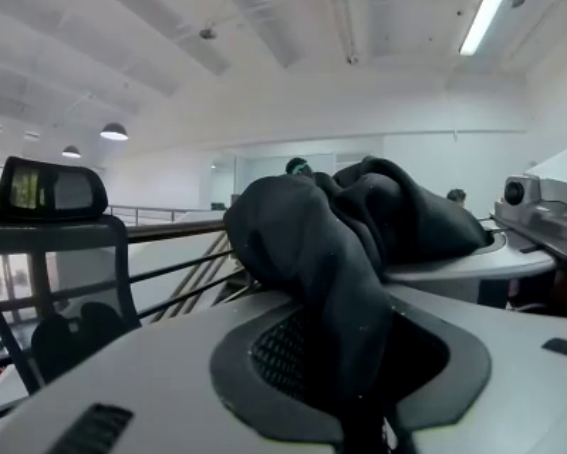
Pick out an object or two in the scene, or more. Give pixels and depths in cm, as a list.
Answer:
- bag (320, 265): 9.5 cm

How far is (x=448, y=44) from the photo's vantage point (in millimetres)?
1657

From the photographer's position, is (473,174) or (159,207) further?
(159,207)

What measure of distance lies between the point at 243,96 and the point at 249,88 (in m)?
0.160

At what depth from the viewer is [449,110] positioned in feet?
6.917

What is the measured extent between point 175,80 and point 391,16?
13.223 ft

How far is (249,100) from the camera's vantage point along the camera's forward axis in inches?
131.17

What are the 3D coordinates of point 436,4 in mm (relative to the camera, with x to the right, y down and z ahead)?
(1570, -2414, 1135)

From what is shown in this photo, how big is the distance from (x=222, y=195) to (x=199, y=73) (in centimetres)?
260.8

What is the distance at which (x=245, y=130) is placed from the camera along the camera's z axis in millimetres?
3467

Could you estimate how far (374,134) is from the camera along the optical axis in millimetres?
2679

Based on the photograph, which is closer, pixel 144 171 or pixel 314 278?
pixel 314 278

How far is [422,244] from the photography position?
10.8 centimetres

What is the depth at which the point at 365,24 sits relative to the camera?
5.789 feet

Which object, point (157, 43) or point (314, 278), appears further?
point (157, 43)

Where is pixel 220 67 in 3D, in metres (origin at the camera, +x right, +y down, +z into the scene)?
(-1.273, -2.703, 3.203)

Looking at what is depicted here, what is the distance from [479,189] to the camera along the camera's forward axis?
2.168m

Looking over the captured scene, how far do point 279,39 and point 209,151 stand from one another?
97.92 inches
